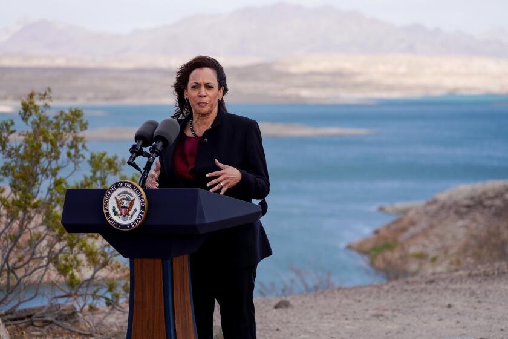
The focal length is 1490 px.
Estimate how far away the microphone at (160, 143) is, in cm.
550.0
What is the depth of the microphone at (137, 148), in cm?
565.6
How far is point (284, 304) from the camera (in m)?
14.414
